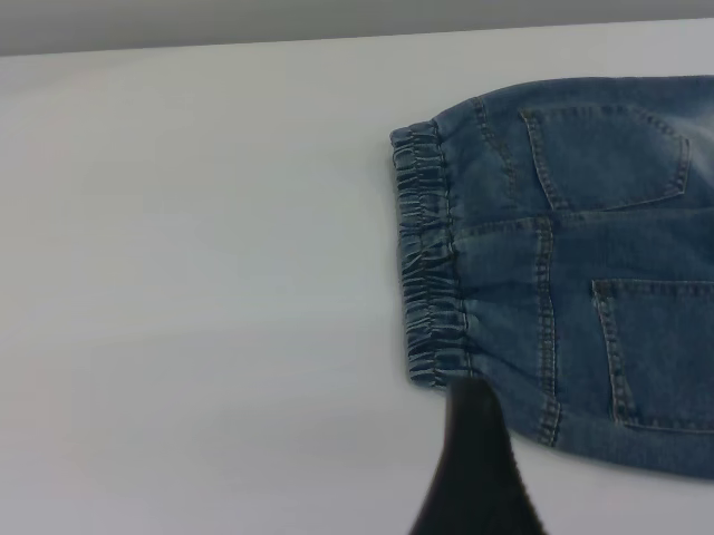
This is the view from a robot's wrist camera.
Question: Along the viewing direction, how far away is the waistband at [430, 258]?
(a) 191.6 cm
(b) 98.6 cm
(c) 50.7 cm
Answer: c

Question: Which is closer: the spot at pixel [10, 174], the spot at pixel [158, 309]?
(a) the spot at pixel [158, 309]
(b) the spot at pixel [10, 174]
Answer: a

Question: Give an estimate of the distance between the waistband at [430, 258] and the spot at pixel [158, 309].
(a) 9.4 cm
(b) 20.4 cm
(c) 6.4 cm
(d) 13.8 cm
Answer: b

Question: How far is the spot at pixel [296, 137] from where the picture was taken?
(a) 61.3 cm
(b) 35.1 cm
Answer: a

